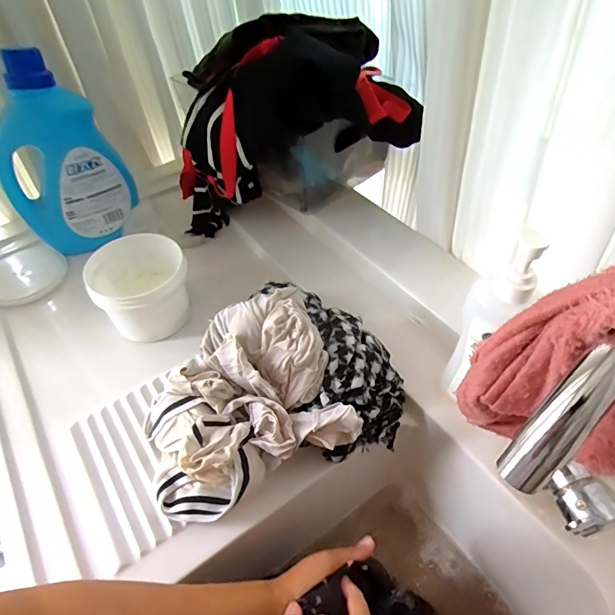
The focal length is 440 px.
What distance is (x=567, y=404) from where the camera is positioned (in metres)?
0.199

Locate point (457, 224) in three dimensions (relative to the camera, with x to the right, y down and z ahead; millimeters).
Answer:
(196, -108, 571)

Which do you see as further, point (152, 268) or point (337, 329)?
point (152, 268)

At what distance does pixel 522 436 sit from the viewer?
21.0cm

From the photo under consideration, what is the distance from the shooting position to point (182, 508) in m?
0.432

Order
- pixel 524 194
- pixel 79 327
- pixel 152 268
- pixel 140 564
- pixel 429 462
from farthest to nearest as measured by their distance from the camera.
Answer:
pixel 79 327, pixel 152 268, pixel 429 462, pixel 524 194, pixel 140 564

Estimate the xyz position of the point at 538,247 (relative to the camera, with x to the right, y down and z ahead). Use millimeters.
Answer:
(177, -46, 337)

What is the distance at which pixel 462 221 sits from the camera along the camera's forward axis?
55.9 centimetres

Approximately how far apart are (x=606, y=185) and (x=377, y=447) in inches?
13.35

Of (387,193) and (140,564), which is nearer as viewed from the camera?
(140,564)

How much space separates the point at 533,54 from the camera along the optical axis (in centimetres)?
36.4

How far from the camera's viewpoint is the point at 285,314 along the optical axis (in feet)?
1.432

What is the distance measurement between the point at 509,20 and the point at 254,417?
42.3 centimetres

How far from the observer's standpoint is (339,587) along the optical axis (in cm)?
38.4

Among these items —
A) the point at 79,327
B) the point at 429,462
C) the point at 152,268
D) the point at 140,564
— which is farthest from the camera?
the point at 79,327

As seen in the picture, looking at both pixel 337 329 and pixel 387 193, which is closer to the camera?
pixel 337 329

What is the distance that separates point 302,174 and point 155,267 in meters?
0.246

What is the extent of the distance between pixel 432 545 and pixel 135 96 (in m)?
0.799

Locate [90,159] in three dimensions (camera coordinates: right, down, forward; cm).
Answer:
(-31.1, -21.3, 62.9)

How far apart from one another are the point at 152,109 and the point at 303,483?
662 millimetres

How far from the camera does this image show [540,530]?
42.7 cm

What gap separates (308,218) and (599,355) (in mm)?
520

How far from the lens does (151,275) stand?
630 mm
